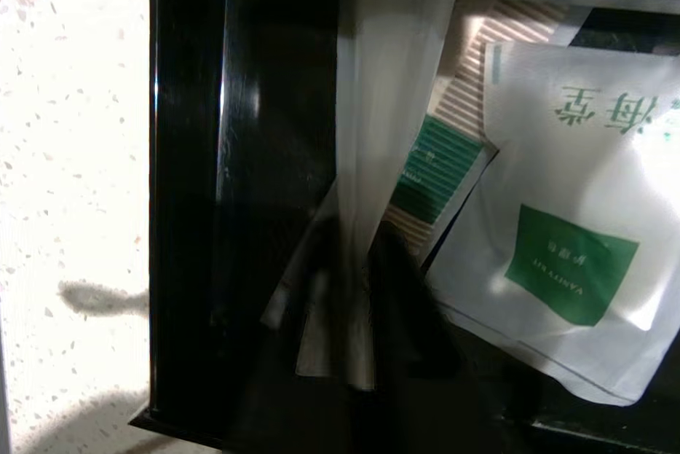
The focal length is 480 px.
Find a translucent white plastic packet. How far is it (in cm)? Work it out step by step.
Pixel: (633, 135)
Endpoints: (558, 379), (643, 55)
Size in the image = √((643 - 558)² + (379 - 55)²) = 335 px
Actual size ≈ 8.8 cm
Distance from the camera = focal length × actual size / size in the image = 480 × 8.8 / 335 = 12.6 cm
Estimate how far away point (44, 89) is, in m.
0.184
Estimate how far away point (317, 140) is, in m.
0.159
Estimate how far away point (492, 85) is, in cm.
13.2
